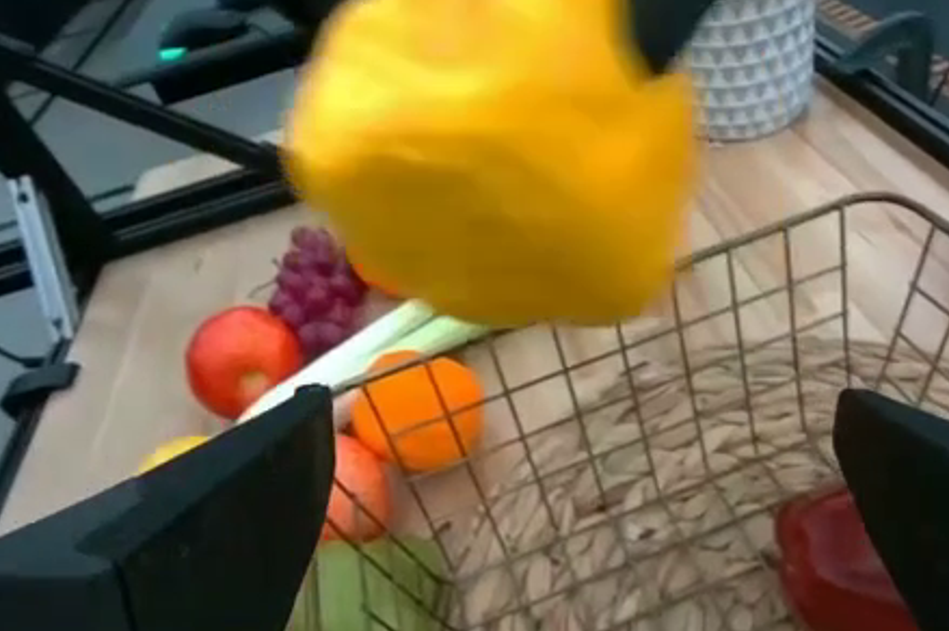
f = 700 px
If the robot kept only the right half of the image, would the red apple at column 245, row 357 still be visible?
Answer: no
After a horizontal flip of this photo, the gripper would be on which side of the red apple: left or right?
Answer: left
